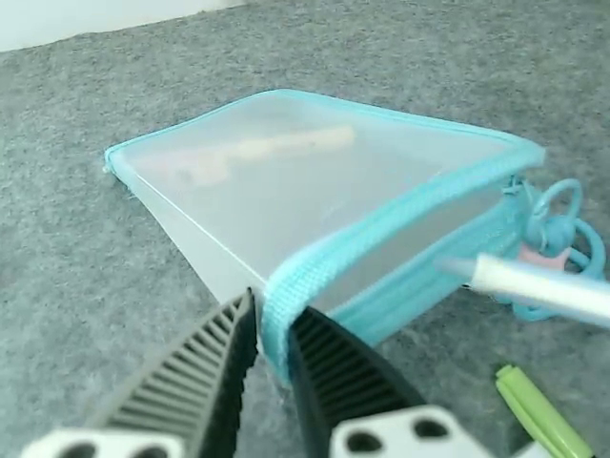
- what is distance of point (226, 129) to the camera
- 0.258 m
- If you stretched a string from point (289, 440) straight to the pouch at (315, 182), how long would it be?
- 0.118 m
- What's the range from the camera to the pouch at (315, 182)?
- 0.218 m
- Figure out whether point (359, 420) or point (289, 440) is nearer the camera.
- point (359, 420)
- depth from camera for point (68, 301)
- 0.217 m
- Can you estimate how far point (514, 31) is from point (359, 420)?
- 0.288 m
